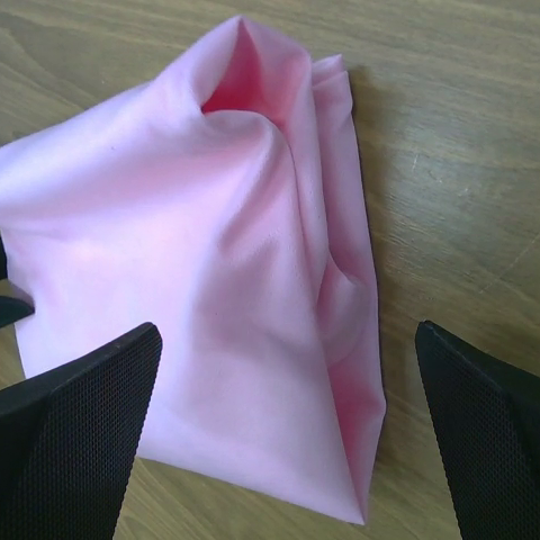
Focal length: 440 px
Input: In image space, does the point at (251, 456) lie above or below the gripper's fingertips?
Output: Below
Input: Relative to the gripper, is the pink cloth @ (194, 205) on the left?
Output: Yes
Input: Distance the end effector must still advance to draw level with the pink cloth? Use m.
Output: 0.066
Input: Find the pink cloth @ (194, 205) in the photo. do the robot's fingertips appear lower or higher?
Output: Lower
